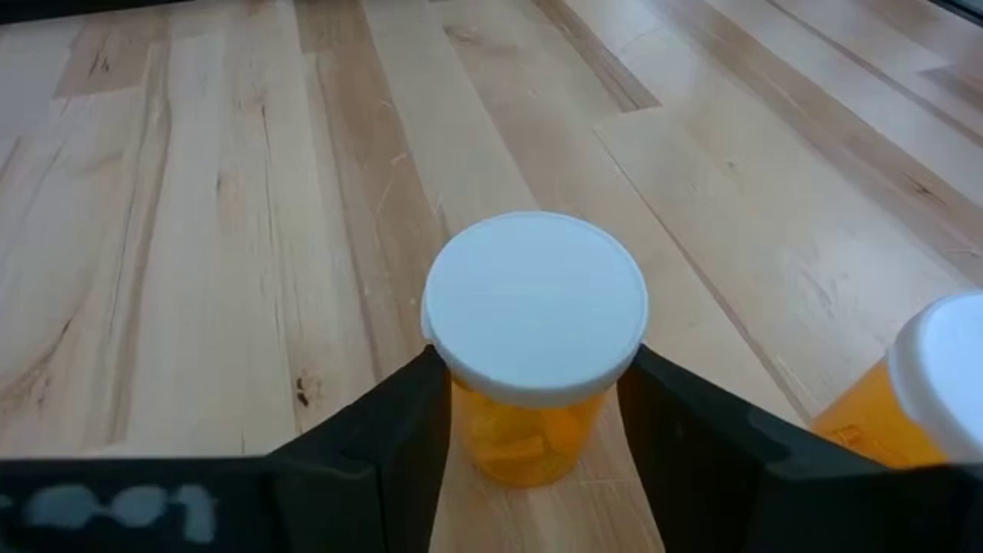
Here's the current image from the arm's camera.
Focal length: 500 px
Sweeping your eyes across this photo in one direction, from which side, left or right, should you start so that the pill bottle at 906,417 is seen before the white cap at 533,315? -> right
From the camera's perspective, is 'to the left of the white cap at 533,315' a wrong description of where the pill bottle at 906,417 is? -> yes
